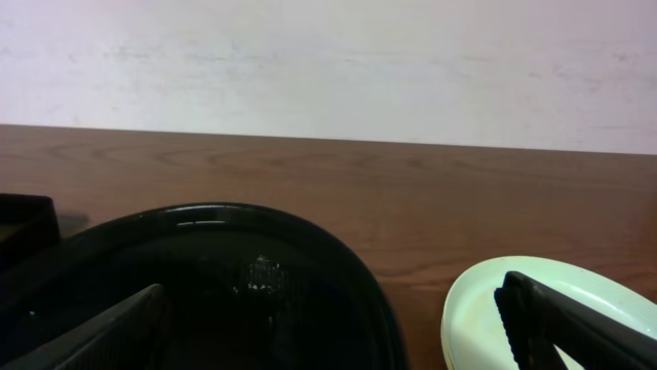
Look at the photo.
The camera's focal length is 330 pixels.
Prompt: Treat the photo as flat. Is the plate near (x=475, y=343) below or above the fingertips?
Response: Below.

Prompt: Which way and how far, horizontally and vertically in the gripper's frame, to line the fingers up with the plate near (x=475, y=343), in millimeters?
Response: 118 millimeters right; 151 millimeters down.

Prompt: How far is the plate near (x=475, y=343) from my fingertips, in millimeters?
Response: 223 millimeters.

